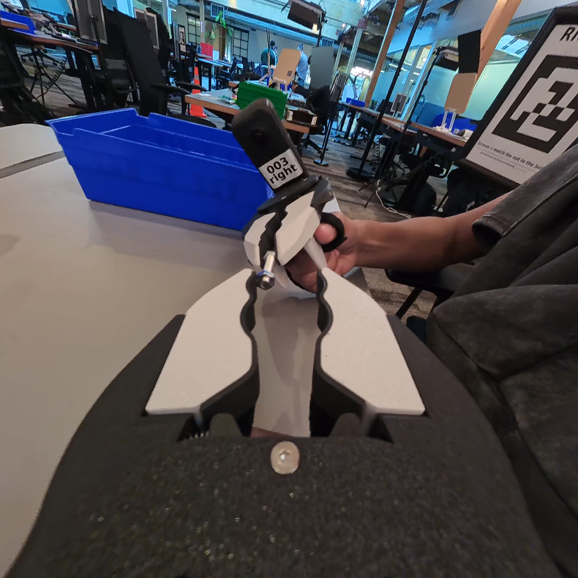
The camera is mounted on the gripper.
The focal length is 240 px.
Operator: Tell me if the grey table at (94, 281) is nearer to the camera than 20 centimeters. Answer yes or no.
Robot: No
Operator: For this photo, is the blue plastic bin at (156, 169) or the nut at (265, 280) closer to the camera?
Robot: The nut
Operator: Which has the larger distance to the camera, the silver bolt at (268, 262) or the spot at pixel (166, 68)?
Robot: The spot at pixel (166, 68)
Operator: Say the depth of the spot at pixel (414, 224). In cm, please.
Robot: ~39 centimeters
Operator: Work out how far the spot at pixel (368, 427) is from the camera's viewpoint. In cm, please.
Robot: ~6 centimeters
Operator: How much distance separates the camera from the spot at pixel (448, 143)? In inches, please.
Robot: ~77 inches
